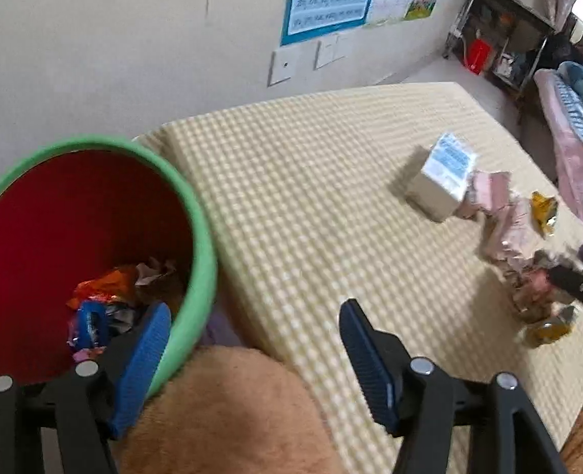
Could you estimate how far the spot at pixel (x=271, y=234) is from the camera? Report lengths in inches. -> 10.0in
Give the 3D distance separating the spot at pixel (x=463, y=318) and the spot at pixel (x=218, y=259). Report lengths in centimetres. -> 22.1cm
